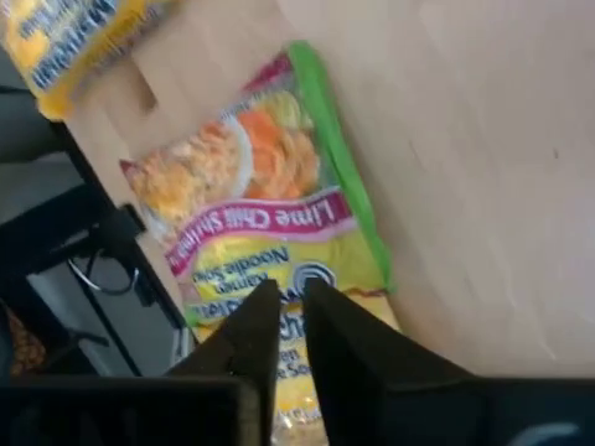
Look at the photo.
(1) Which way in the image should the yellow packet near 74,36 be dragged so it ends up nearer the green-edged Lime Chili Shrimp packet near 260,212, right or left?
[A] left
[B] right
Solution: B
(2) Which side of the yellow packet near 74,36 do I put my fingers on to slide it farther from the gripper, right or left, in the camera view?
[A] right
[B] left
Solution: A
